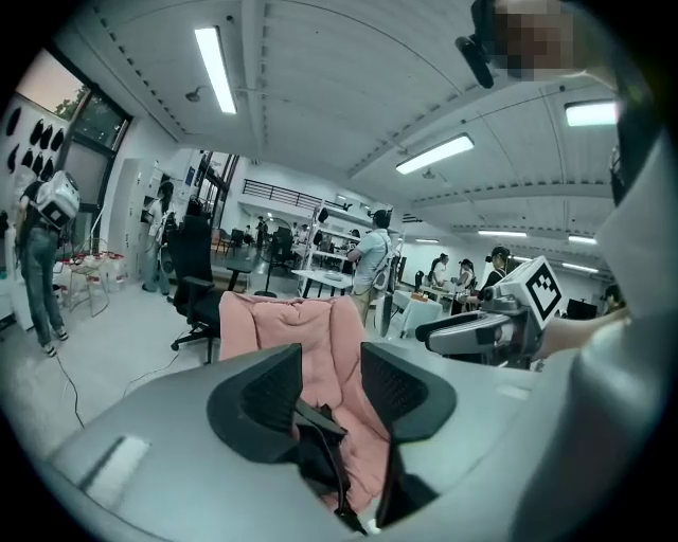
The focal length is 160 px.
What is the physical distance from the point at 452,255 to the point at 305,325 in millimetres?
5791

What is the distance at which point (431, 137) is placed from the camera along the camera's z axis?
1.590 metres

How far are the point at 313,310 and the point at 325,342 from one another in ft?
0.558

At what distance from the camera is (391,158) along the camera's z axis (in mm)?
2364

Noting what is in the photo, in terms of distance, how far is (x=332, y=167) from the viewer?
3180 millimetres

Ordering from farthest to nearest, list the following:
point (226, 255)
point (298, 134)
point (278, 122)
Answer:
point (226, 255), point (298, 134), point (278, 122)

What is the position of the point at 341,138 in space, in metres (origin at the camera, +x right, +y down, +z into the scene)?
(0.123, -2.085, 2.180)

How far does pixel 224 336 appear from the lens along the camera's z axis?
42.0 centimetres

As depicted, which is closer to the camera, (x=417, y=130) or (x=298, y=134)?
(x=417, y=130)

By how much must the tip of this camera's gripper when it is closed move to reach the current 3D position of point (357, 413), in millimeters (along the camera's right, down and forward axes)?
(91, 565, 420)

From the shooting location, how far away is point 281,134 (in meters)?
2.271

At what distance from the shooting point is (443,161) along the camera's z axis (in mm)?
1975

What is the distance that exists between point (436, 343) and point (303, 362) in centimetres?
63.7

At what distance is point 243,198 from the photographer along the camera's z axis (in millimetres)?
5553

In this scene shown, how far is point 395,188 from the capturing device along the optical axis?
3492mm

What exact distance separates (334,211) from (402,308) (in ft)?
6.803

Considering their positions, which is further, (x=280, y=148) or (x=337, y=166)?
(x=337, y=166)

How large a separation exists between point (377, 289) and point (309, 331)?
961 millimetres

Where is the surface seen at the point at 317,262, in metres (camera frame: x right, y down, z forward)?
(-0.411, -0.116, 3.888)

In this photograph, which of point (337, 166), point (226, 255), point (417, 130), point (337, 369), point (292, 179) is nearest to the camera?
point (337, 369)

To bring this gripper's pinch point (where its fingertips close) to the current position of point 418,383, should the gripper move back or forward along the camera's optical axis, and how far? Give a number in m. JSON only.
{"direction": "back", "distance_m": 0.060}

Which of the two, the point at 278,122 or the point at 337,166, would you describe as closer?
the point at 278,122

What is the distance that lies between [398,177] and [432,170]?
3.340 feet

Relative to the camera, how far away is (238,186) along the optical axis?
216.82 inches

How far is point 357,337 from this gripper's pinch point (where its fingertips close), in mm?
685

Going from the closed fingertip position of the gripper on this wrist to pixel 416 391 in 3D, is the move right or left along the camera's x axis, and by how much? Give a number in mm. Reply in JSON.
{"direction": "right", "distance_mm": 25}

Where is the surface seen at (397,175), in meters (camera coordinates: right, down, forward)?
(1.294, -1.864, 2.870)
